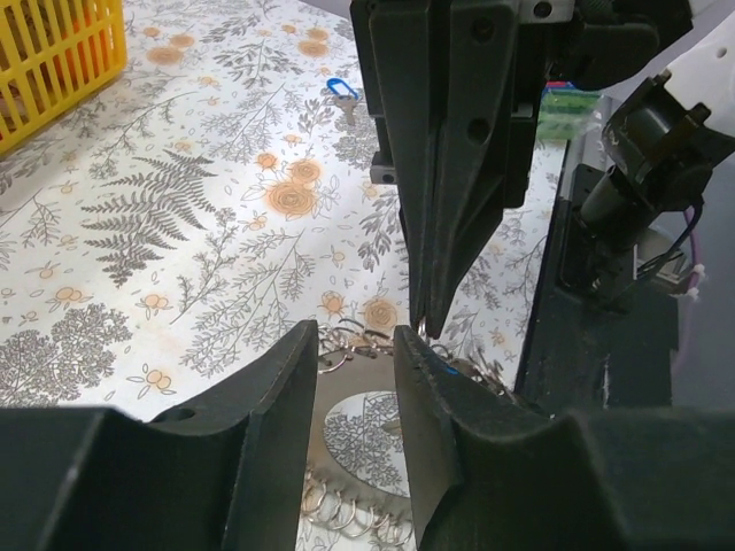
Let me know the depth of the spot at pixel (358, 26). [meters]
0.170 m
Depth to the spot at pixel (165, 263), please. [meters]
0.348 m
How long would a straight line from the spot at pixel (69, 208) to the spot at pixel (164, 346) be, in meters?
0.156 m
